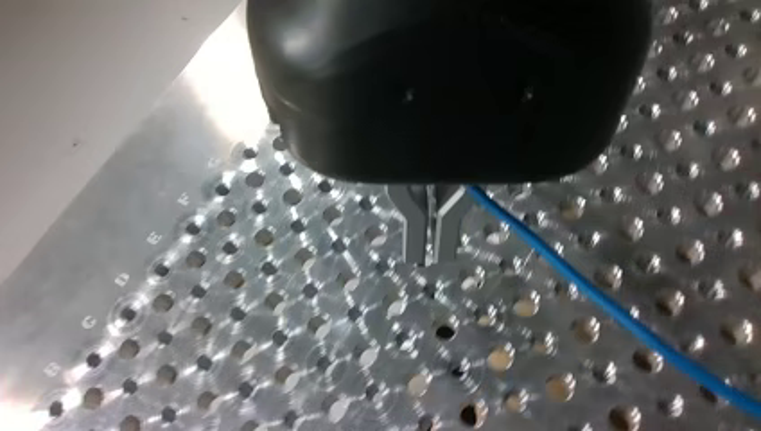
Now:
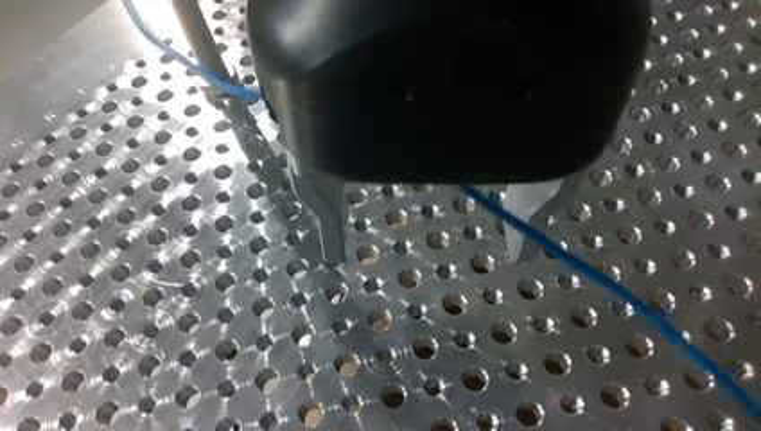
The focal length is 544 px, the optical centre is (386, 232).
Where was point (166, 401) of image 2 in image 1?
out of view
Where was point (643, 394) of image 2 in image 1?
out of view
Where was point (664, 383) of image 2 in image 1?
out of view
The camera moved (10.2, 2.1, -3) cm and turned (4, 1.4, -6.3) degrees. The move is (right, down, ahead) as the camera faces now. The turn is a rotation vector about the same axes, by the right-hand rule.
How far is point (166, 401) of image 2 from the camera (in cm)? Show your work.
Match in image 1: out of view, so can't triangulate
Depth by eye ~ 19.2 cm
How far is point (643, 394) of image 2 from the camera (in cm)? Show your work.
Match in image 1: out of view, so can't triangulate
Depth by eye ~ 17.7 cm
